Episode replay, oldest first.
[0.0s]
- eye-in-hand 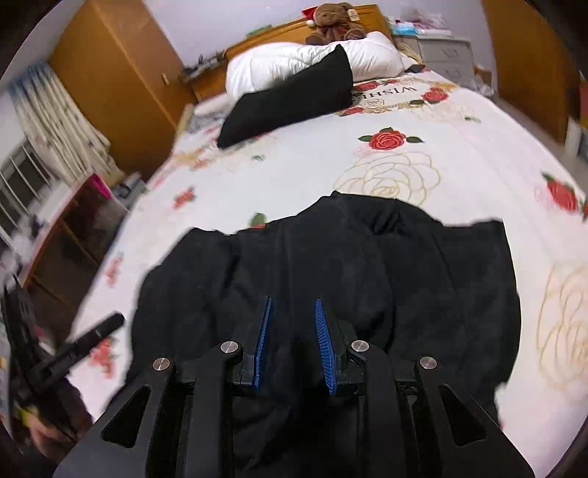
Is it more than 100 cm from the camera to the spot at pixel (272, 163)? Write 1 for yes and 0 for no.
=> 0
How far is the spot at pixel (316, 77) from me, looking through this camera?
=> 56.8 cm.
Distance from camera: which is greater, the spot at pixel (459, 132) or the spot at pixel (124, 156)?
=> The spot at pixel (124, 156).
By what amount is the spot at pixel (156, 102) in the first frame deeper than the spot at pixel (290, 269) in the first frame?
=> 80.5 cm.
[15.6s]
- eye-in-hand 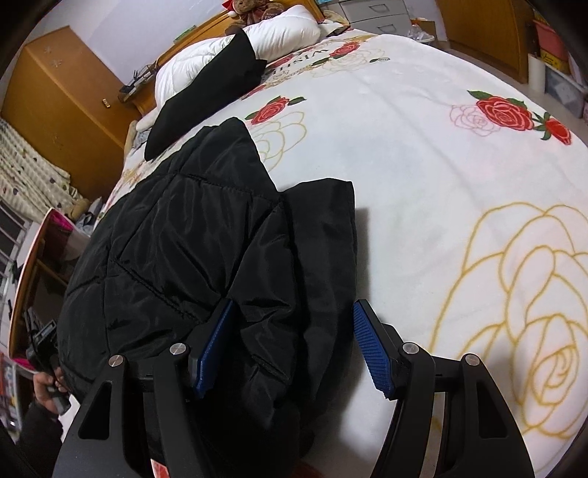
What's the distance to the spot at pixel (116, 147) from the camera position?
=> 102.5 cm.
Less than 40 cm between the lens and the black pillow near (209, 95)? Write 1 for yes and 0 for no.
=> 0
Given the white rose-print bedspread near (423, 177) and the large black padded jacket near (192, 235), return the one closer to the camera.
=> The large black padded jacket.
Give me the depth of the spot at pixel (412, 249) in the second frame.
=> 13.4 cm.
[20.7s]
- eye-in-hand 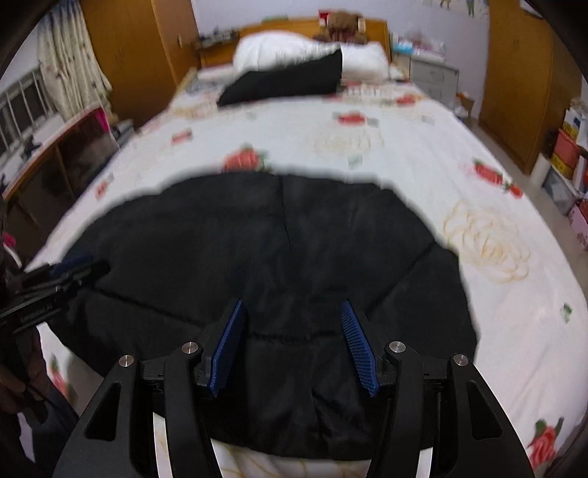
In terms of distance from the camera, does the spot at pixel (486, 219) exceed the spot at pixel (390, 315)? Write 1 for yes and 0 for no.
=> 1
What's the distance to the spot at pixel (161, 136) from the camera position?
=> 73.5 cm.
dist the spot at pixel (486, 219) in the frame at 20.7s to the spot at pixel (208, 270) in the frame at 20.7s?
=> 40.8 cm.
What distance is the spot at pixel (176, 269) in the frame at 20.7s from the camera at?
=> 12.0 cm.
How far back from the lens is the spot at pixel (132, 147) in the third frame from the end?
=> 120.8 cm.
